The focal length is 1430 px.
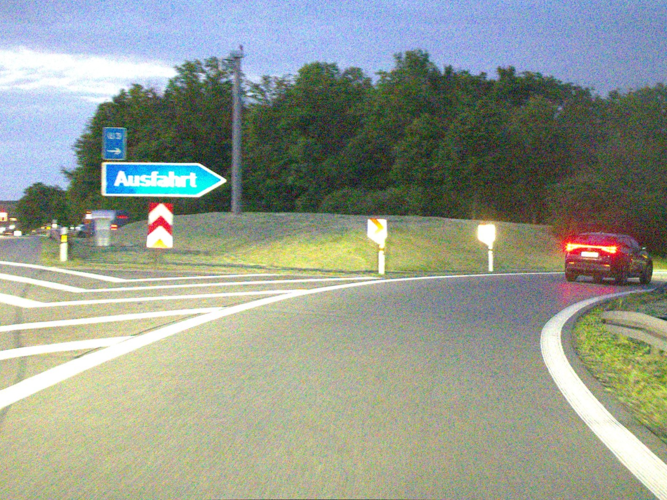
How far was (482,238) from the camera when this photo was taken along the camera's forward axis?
2306 inches

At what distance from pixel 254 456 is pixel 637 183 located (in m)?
63.7

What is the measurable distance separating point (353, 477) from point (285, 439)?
1339mm

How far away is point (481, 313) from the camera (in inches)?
990

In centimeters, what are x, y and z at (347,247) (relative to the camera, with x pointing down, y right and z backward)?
(-8, 44, -4509)

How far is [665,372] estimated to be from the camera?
602 inches

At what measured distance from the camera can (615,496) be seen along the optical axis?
823 centimetres

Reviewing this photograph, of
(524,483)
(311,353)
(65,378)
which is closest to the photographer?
(524,483)

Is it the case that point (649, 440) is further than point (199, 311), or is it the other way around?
point (199, 311)

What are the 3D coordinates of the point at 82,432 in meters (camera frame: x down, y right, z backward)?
(1.23, -1.71, -9.70)

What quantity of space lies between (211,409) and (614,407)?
3748mm

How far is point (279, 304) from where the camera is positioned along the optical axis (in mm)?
23802

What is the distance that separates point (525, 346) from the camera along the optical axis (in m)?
18.6

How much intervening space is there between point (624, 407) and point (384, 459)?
408 centimetres

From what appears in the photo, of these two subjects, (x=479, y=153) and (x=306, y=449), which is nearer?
(x=306, y=449)

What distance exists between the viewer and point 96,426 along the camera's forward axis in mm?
10017

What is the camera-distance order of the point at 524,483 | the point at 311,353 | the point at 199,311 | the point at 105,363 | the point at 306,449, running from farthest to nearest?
the point at 199,311 > the point at 311,353 > the point at 105,363 > the point at 306,449 > the point at 524,483

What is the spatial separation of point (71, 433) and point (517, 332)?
1222cm

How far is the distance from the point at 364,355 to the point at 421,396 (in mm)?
3396

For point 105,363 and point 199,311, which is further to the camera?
point 199,311

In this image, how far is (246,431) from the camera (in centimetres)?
1022

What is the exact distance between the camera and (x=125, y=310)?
2097cm

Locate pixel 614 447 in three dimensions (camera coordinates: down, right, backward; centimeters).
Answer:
(139, 199, -1014)
